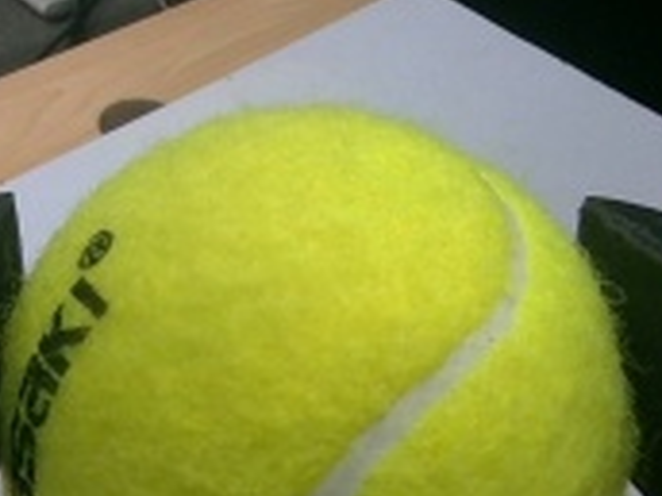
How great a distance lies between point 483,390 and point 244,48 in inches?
20.91

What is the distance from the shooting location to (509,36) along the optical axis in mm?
602

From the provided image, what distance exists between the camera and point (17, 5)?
1789 mm

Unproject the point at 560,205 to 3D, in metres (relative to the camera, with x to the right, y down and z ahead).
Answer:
(0.123, -0.022, 0.477)

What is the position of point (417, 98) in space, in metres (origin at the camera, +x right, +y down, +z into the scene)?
(0.051, -0.090, 0.530)

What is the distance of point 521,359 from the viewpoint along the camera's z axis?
7.5 cm

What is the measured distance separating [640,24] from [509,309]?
1.247 metres

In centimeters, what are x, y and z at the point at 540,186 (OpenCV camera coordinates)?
(11.5, -3.3, 48.8)

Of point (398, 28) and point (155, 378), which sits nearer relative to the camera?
point (155, 378)

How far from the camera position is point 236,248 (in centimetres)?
7.4

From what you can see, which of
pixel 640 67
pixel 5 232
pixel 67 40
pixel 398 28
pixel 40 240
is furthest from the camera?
pixel 67 40

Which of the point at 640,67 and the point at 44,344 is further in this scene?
the point at 640,67

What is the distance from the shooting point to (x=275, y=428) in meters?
0.068

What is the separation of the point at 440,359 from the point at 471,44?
0.543 metres

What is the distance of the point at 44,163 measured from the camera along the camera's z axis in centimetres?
45.9

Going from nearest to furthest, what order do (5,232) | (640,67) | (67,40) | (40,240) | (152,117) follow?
(5,232) → (40,240) → (152,117) → (640,67) → (67,40)

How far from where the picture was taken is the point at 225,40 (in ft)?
1.906

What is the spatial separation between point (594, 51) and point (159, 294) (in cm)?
131.3

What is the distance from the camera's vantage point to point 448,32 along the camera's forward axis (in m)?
0.593

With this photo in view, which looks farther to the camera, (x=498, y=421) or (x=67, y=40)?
(x=67, y=40)

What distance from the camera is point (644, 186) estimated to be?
1.664ft
